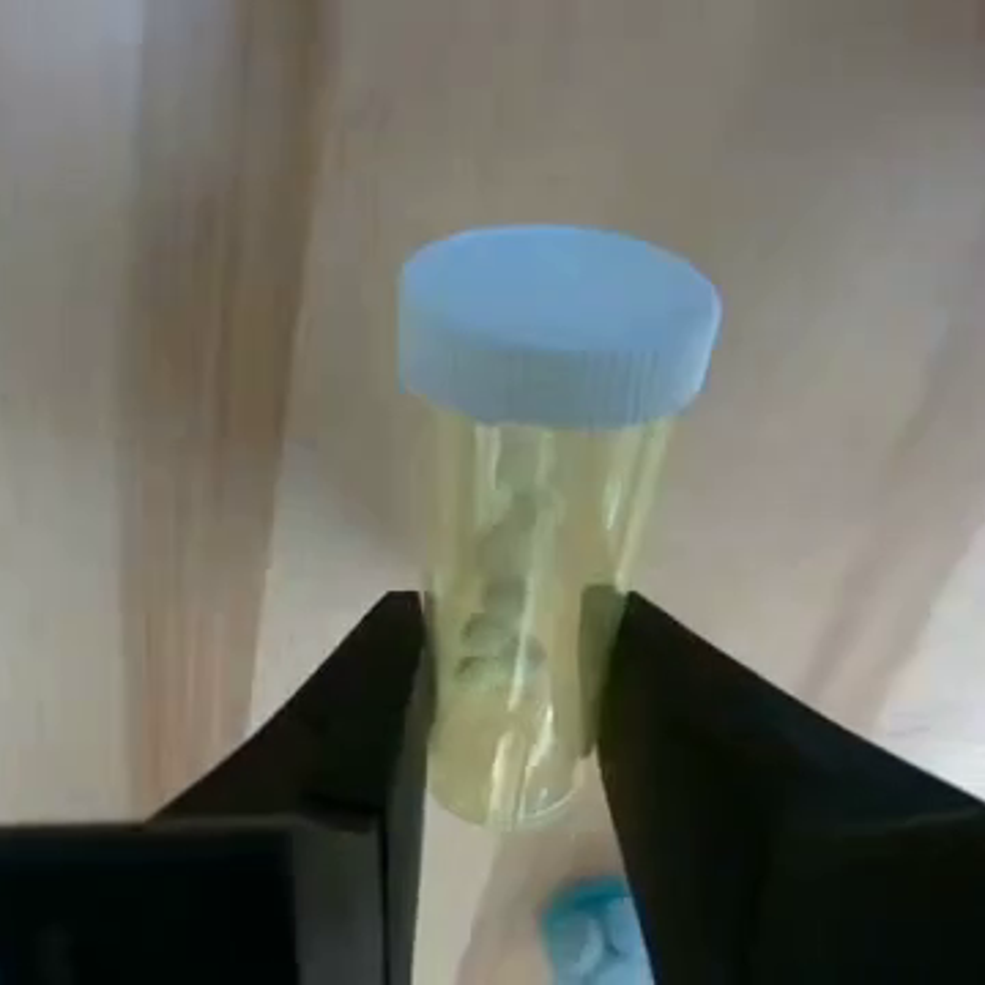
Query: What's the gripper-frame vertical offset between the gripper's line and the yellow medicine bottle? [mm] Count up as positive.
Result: +20
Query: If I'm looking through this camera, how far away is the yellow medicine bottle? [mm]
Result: 91
